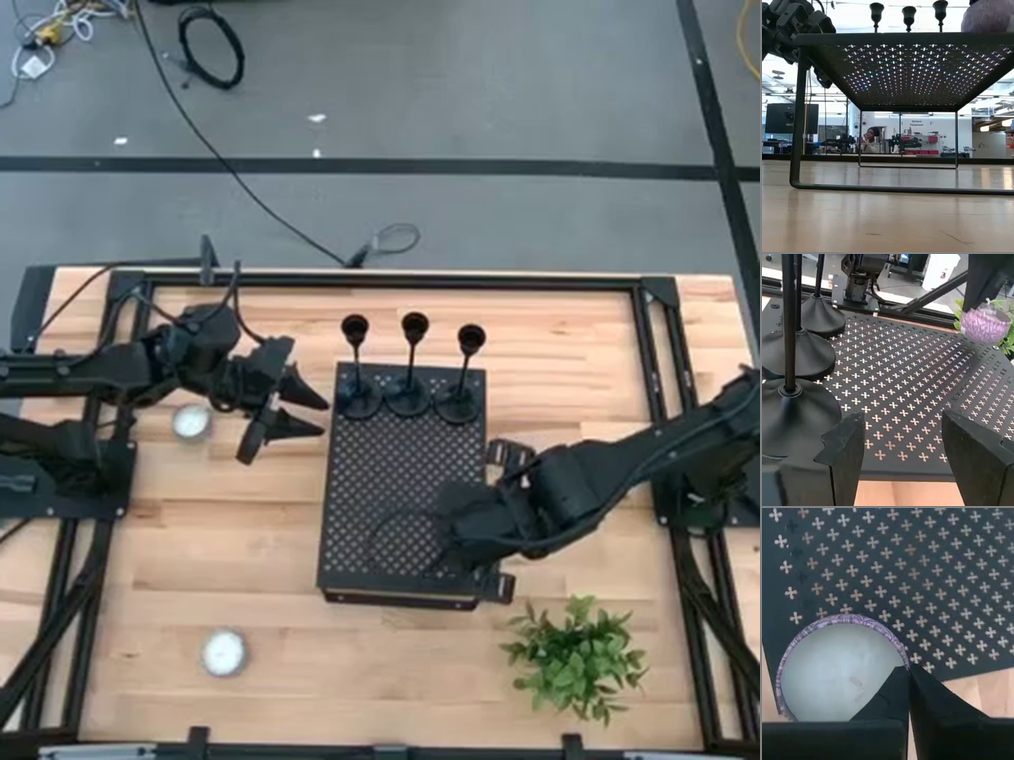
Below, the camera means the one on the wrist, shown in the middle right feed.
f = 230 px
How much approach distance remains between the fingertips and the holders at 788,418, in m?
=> Estimated 0.02 m.
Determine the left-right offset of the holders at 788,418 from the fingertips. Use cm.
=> Looks like 7 cm to the left.
